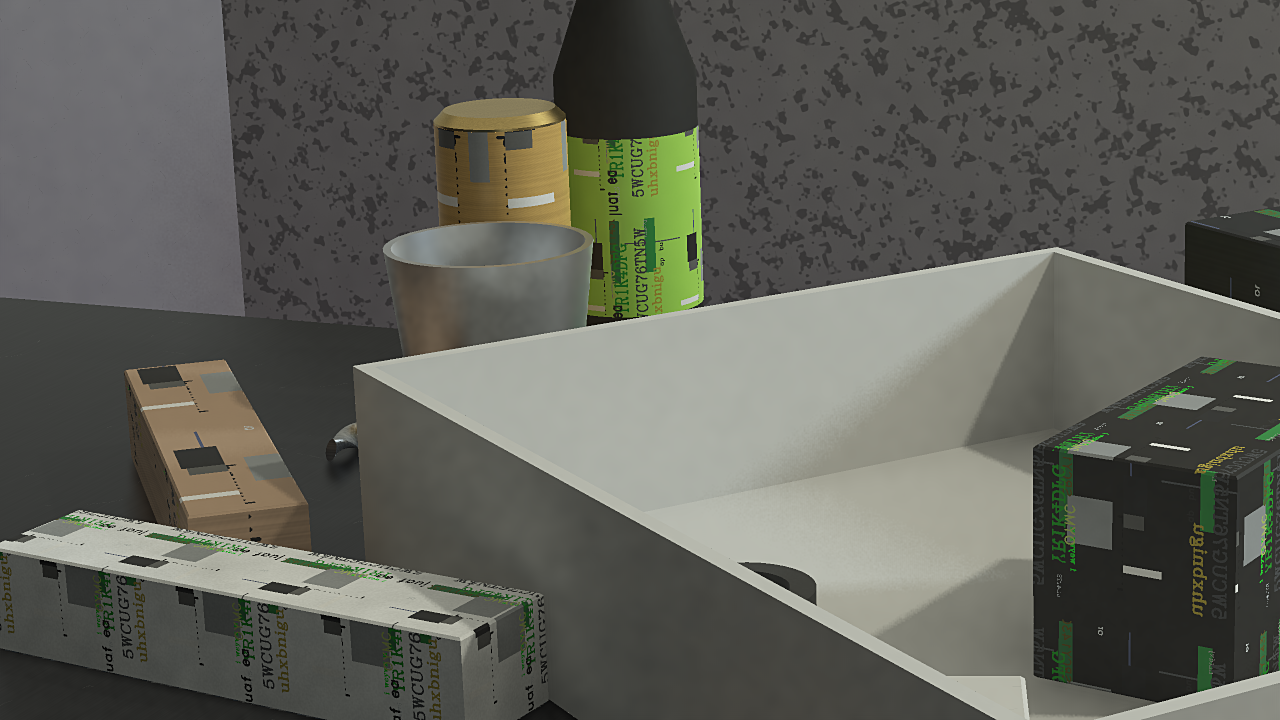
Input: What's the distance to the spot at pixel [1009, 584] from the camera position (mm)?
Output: 949
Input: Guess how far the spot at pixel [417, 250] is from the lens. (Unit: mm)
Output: 1083
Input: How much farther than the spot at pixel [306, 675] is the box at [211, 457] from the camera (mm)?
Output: 146
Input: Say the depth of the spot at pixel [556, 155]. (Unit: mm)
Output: 1119
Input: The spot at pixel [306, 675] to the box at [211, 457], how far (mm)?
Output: 167
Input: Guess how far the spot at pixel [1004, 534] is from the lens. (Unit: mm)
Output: 999
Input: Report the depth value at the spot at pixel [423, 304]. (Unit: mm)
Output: 1036
